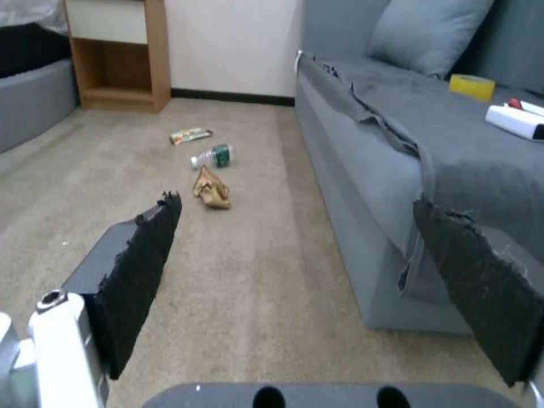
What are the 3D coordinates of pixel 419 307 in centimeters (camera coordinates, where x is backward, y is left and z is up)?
(-57.2, -30.9, -16.5)

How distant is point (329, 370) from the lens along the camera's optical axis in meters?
0.521

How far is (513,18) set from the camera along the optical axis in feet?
3.219

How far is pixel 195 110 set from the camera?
1.643 meters

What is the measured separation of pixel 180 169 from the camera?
107.1 cm

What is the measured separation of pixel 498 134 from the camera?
57.0 cm

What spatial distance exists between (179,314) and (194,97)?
147.1 cm

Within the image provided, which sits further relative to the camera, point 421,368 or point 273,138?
point 273,138

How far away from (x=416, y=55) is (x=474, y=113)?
520 millimetres

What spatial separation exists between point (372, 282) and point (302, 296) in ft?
0.545

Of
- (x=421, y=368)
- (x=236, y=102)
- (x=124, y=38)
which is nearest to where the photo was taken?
(x=421, y=368)

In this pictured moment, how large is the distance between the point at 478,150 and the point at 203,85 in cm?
165.2

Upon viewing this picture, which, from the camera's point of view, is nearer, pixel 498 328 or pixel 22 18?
pixel 498 328

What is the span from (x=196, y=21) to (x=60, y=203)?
1204 millimetres

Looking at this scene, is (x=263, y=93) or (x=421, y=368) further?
(x=263, y=93)

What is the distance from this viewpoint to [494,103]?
795 millimetres

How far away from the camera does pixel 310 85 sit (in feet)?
3.696

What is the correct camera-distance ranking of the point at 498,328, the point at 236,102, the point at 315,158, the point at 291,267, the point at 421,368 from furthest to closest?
the point at 236,102 → the point at 315,158 → the point at 291,267 → the point at 421,368 → the point at 498,328

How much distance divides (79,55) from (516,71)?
1.942 meters

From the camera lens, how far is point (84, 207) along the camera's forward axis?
2.739 feet

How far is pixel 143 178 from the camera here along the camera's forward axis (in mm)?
994

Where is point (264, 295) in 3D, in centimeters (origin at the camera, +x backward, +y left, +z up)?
(-64.3, 1.8, -16.2)

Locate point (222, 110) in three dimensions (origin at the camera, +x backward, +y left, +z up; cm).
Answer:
(-168.8, 30.6, 43.0)
